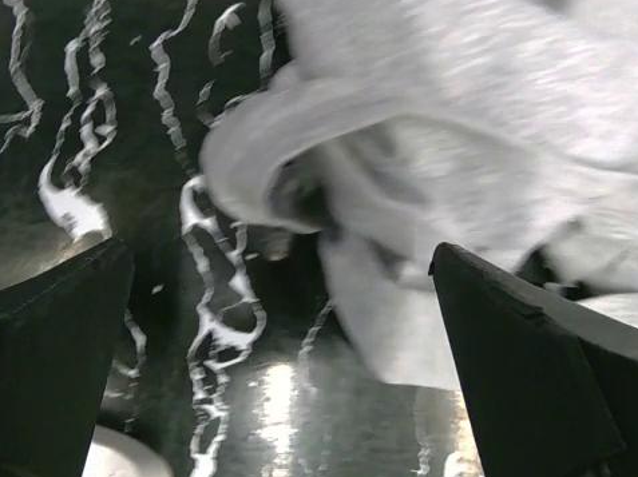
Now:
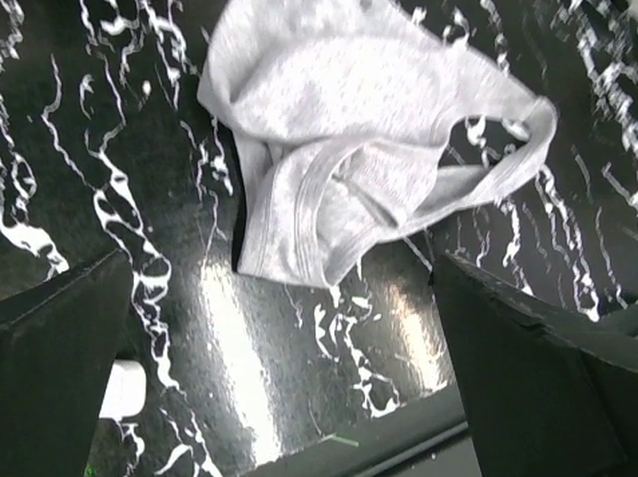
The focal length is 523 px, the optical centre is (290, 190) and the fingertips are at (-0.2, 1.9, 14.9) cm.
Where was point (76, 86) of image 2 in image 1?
[214, 15]
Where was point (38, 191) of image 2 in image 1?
[111, 149]
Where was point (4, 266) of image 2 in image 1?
[27, 243]
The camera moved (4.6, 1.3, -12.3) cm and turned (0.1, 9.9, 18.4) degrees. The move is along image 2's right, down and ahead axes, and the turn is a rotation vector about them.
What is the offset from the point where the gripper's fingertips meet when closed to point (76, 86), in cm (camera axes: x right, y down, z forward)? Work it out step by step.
Match in image 1: (214, 15)
Lens distortion: small
Corrected for the turn = (214, 15) rotated by (-0.1, -9.9, -18.4) degrees = (65, 57)
Shift in y = 57 - 86 = -29 px
Pixels from centre = 57 - 190 = -133 px
Depth = (focal length * move down - pixels from centre * move ahead) / shift = (523 * 1.3 - (-133) * (-12.3)) / (-29) = (679.9 - 1635.9) / (-29) = -956 / (-29) = 33.0 cm
Right of the camera = (x - centre x) * depth / focal length = (76 - 290) * 33.0 / 523 = -13.5 cm
Down from the camera = (y - centre y) * depth / focal length = (86 - 190) * 33.0 / 523 = -6.6 cm
From the fingertips = (right, down, depth) - fingertips = (-13.5, -6.6, 33.0) - (-0.2, 1.9, 14.9) = (-13.3, -8.5, 18.1) cm
Is that point where the fingertips would close? no
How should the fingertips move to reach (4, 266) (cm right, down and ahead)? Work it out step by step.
Match in image 1: (27, 243)
Lens distortion: small
Corrected for the turn = (27, 243) rotated by (-0.1, -9.9, -18.4) degrees = (-61, 354)
Shift in y = 354 - 266 = 88 px
Pixels from centre = 354 - 190 = 164 px
Depth = (focal length * move down - pixels from centre * move ahead) / shift = (523 * 1.3 - 164 * (-12.3)) / 88 = (679.9 - (-2017.2)) / 88 = 2697.1 / 88 = 30.6 cm
Right of the camera: about -16.9 cm
Down from the camera: about 4.5 cm
From the fingertips = (right, down, depth) - fingertips = (-16.9, 4.5, 30.6) - (-0.2, 1.9, 14.9) = (-16.7, 2.6, 15.7) cm
Is that point where the fingertips would close? no
